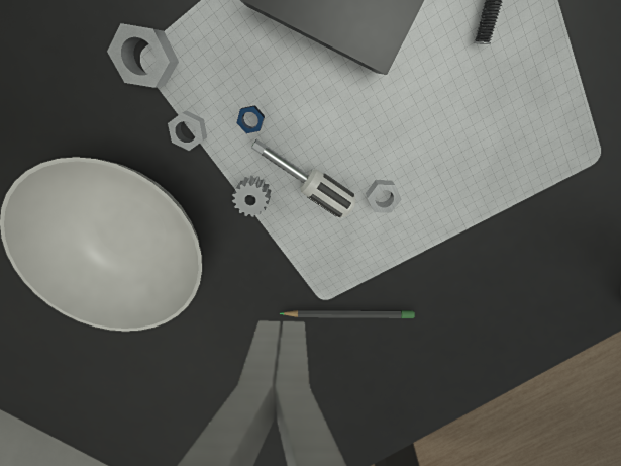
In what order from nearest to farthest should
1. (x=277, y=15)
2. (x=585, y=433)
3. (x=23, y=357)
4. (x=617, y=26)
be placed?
1. (x=277, y=15)
2. (x=617, y=26)
3. (x=23, y=357)
4. (x=585, y=433)

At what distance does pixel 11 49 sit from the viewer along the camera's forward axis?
0.886 ft

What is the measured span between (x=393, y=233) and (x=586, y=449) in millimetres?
2240

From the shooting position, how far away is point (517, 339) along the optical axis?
1.295 feet

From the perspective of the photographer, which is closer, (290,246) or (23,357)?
(290,246)

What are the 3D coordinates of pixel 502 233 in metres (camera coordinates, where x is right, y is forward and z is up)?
(0.182, 0.338, 0.000)

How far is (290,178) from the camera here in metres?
0.31

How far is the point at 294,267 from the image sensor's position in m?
0.35

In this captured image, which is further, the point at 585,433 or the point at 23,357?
the point at 585,433

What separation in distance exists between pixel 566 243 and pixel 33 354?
587 millimetres

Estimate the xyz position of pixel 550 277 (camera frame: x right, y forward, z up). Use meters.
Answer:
(0.242, 0.360, -0.045)

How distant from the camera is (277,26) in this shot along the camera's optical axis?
0.26 metres

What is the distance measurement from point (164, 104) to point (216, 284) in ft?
0.58

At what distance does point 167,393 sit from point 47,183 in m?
0.28

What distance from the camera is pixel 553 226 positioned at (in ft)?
1.10

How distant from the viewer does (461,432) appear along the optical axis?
5.725 feet

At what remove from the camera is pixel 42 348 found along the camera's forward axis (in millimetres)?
403
